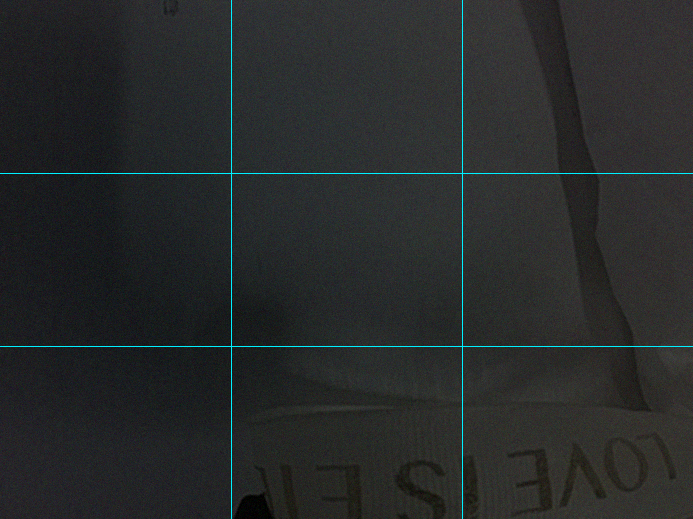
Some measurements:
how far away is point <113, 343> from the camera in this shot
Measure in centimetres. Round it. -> 10 centimeters
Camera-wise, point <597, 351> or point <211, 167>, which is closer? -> point <211, 167>
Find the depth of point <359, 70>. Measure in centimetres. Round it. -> 12 centimeters
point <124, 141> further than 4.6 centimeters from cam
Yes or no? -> yes
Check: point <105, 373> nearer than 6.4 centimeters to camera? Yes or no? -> no
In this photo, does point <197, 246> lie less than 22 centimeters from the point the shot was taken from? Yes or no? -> yes
